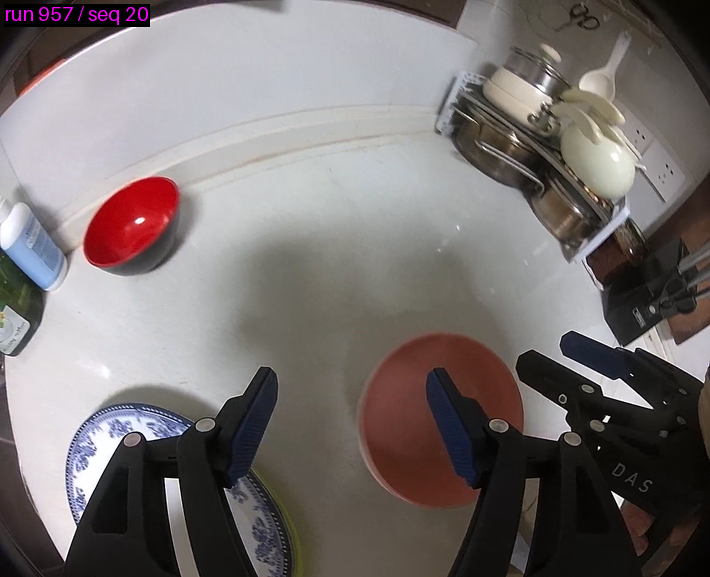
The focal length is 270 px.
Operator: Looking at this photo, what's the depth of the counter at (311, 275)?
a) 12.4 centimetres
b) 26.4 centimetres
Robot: b) 26.4 centimetres
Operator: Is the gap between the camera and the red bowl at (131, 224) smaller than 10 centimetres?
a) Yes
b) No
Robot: b) No
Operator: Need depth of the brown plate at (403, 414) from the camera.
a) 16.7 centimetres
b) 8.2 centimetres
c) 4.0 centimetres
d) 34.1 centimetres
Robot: a) 16.7 centimetres
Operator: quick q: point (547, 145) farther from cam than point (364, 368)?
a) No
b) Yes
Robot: b) Yes
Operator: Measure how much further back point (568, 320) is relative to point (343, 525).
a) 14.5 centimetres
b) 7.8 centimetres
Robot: a) 14.5 centimetres
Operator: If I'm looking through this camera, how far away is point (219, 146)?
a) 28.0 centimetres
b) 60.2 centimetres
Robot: a) 28.0 centimetres
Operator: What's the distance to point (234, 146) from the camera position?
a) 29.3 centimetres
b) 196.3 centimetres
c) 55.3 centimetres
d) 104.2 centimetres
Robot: a) 29.3 centimetres
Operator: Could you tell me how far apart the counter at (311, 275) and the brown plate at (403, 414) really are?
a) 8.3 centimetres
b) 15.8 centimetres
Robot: b) 15.8 centimetres
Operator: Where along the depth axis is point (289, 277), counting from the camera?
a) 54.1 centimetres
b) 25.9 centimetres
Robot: b) 25.9 centimetres
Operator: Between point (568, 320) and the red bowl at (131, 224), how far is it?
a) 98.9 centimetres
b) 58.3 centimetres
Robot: b) 58.3 centimetres
